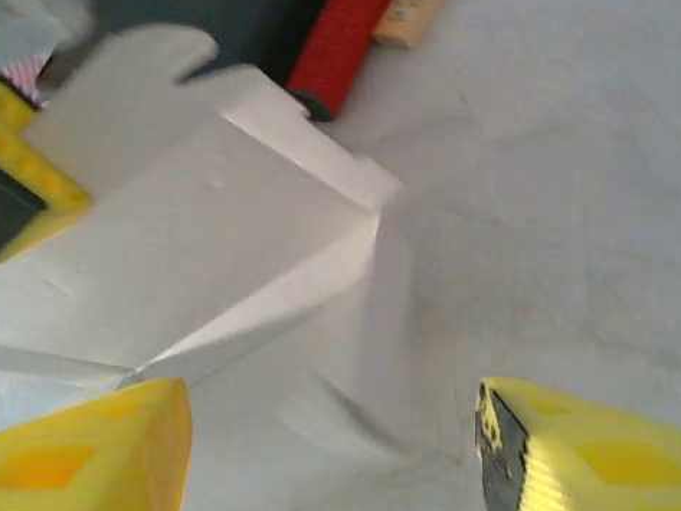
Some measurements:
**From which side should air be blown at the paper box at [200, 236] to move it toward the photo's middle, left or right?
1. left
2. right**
1

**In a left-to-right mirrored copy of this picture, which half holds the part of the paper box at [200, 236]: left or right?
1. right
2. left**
1

